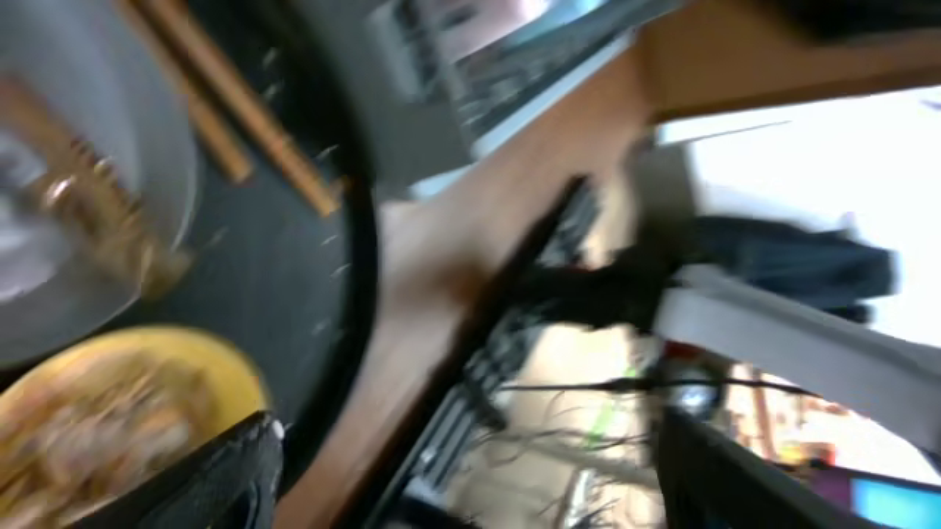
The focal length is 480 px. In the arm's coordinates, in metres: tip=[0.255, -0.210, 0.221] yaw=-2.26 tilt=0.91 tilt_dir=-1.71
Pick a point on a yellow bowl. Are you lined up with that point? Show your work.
Yellow bowl: pixel (194, 347)
Going straight down, the gripper lands at: (143, 316)
Gap right in the image: about 0.016 m
Gap up in the image: about -0.015 m
Image right, in the arm's axes = (cos(yaw), sin(yaw)) = (cos(-2.26), sin(-2.26)) = (-0.636, -0.772)
Image up, in the arm's axes = (-sin(yaw), cos(yaw)) = (0.772, -0.636)
Move = gap right * image right + gap up * image up = 0.016 * (-0.636, -0.772) + (-0.015) * (0.772, -0.636) = (-0.022, -0.003) m
Goal = tip + move = (0.255, -0.210) + (-0.022, -0.003) = (0.233, -0.213) m
Length of the move = sqrt((-0.022)^2 + (-0.003)^2) = 0.022 m
Lined up (within 0.02 m)? 0.022 >= 0.02, so no
